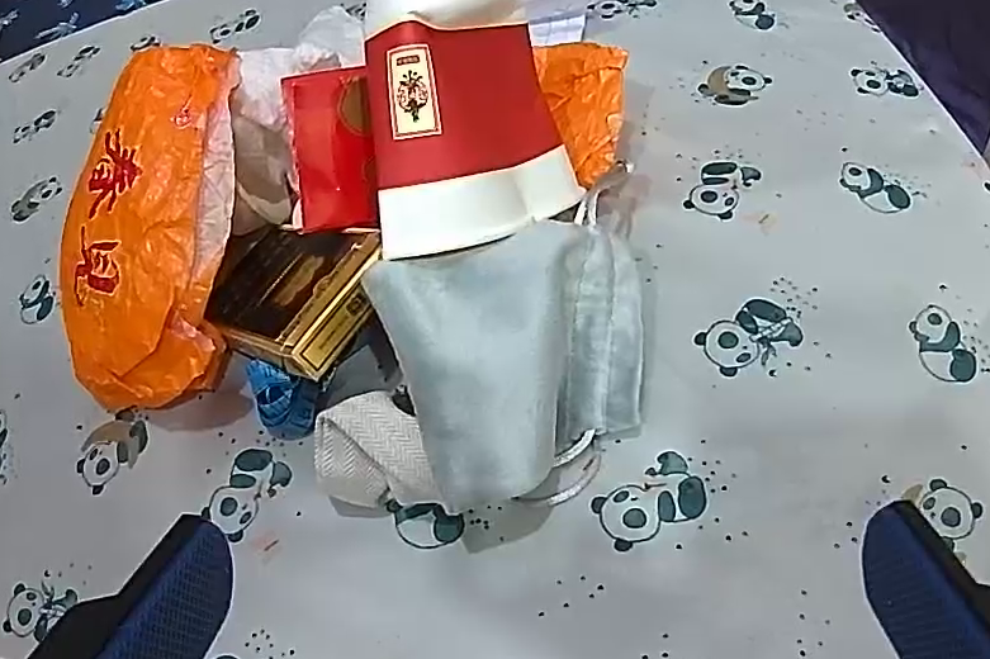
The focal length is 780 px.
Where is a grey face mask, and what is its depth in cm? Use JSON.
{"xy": [508, 364], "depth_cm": 22.1}
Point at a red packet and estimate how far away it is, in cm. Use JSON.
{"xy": [327, 148], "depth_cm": 26.2}
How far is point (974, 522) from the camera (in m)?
0.211
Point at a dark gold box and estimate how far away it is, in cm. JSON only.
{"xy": [293, 300], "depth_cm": 25.3}
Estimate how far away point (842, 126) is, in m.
0.336
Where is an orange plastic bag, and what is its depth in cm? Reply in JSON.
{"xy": [135, 237], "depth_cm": 24.5}
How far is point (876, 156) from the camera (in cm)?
31.7
